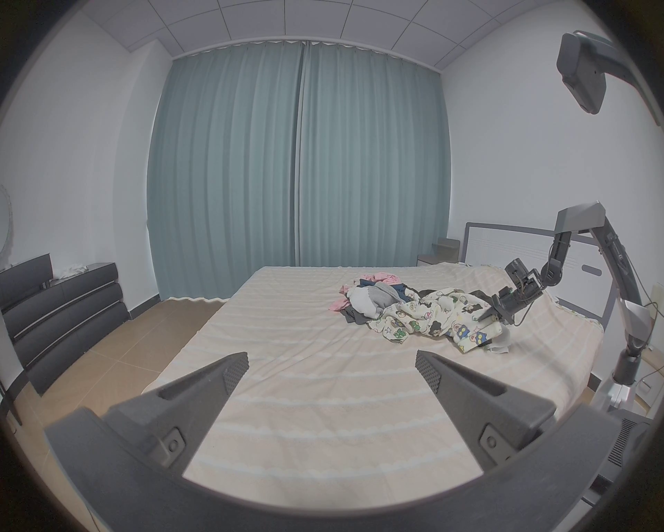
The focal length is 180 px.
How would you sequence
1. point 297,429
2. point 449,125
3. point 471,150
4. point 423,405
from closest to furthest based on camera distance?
1. point 297,429
2. point 423,405
3. point 471,150
4. point 449,125

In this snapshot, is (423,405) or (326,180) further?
(326,180)

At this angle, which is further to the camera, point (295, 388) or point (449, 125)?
point (449, 125)

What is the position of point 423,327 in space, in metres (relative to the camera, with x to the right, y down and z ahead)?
(0.311, 0.210, 0.547)

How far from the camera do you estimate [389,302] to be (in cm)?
69.1

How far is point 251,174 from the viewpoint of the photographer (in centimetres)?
144.5

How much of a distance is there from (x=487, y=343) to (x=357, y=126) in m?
1.92

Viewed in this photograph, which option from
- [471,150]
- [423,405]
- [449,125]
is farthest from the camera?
[449,125]

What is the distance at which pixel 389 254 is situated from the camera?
6.033 ft

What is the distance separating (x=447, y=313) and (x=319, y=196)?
1.41 metres

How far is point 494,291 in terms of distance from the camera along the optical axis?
0.82 metres

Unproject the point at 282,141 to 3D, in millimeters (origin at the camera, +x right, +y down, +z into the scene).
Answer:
(-451, -1130, 1406)

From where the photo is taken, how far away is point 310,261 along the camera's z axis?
5.624ft

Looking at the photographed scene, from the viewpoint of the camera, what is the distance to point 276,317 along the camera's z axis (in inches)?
26.80

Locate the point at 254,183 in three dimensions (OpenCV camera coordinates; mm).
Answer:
(-699, -746, 1471)

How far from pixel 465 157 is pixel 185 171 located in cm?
285.5

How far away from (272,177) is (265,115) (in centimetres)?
63.8

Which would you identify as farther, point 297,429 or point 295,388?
point 295,388

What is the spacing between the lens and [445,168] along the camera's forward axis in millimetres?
1699

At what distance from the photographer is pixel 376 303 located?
66.2cm

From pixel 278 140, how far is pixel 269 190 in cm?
47.9

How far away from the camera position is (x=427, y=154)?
64.19 inches

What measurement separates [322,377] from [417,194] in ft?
6.36
